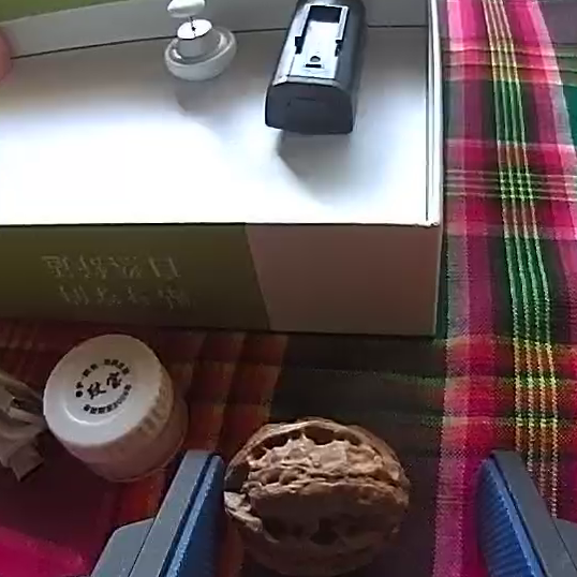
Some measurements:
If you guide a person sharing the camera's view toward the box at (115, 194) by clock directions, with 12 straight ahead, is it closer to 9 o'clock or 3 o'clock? 9 o'clock
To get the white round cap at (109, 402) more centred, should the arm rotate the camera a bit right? no
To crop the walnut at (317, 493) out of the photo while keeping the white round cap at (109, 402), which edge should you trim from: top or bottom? bottom
